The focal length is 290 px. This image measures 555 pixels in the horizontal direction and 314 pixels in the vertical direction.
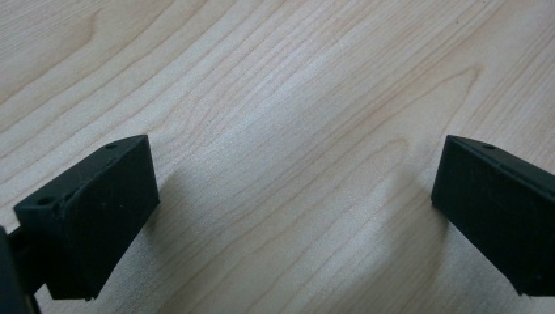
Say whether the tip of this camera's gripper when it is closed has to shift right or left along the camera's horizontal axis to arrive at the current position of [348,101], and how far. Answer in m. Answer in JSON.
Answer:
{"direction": "right", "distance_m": 0.023}

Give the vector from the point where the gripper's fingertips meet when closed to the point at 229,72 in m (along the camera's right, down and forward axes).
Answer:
(-0.024, -0.029, 0.006)

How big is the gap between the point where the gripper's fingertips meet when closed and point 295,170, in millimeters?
12

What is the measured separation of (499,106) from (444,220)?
0.175 ft

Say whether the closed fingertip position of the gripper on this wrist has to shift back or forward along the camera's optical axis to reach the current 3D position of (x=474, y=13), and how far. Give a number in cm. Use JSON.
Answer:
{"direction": "forward", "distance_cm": 1.9}

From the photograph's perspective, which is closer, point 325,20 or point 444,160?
point 444,160

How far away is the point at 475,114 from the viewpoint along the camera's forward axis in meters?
0.108

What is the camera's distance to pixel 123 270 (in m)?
0.088

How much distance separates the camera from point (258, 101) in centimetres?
11.0

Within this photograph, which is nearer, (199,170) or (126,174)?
(126,174)

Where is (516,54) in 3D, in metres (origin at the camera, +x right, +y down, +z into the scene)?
(0.100, -0.043, 0.119)

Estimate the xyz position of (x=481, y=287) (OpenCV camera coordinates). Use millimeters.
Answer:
(63, 40, 87)

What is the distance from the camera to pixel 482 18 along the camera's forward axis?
0.412ft

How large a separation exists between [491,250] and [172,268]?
0.087m

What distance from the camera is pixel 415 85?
4.43 inches

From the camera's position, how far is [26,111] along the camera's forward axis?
10.7 cm

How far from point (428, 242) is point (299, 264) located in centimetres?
4.3

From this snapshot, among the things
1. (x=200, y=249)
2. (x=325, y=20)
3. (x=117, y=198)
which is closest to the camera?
(x=117, y=198)

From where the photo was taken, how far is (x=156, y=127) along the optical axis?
0.105 meters

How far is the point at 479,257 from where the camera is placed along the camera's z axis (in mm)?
90

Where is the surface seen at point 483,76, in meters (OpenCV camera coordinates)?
(0.084, -0.033, 0.114)

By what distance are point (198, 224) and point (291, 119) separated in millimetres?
50

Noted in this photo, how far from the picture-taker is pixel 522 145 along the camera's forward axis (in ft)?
0.340

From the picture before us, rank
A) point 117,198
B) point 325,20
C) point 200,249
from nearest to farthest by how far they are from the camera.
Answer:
point 117,198
point 200,249
point 325,20

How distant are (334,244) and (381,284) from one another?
0.060 feet

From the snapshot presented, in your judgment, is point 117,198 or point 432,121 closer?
point 117,198
